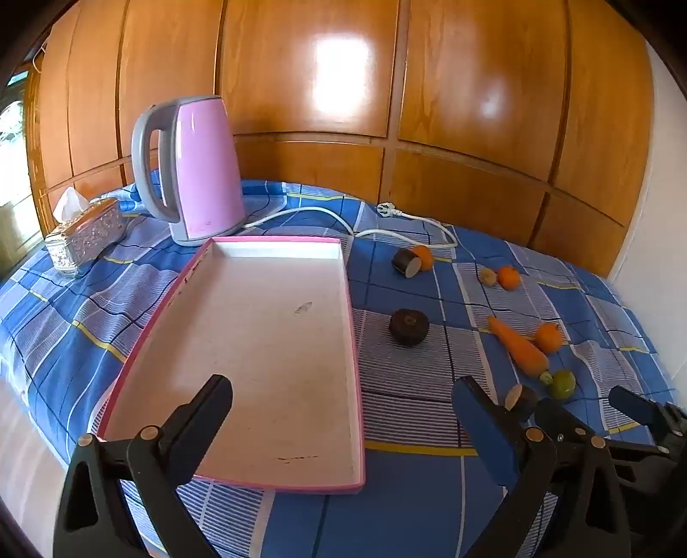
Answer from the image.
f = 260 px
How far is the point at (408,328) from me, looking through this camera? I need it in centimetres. It's roughly 24.5 cm from the lens.
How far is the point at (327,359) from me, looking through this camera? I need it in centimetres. It's roughly 22.5 cm from the lens.
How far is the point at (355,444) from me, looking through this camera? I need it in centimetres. It's roughly 15.1 cm from the lens.
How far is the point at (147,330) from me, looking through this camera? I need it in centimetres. It's roughly 19.2 cm from the lens.
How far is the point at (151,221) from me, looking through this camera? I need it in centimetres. It's roughly 45.0 cm from the lens.
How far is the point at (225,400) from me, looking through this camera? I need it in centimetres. It's roughly 9.2 cm from the lens.
